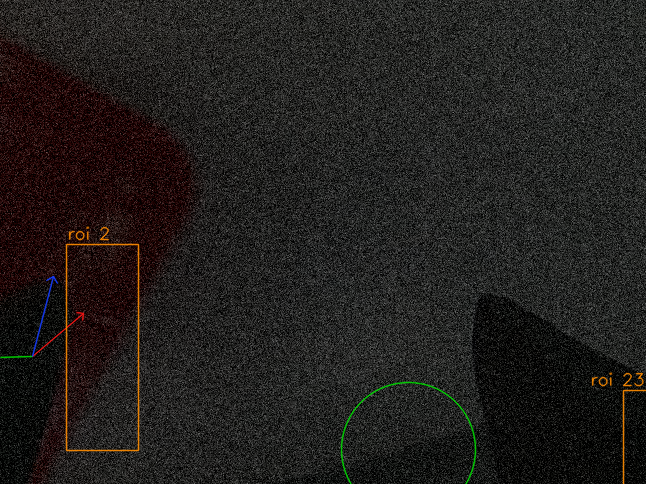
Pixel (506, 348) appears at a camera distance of 12.8 centimeters.
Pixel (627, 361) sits 39.9 centimeters from the camera.
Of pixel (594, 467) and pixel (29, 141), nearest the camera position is pixel (594, 467).
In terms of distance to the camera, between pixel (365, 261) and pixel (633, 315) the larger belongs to pixel (633, 315).
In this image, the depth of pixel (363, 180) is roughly 32.7 centimeters.
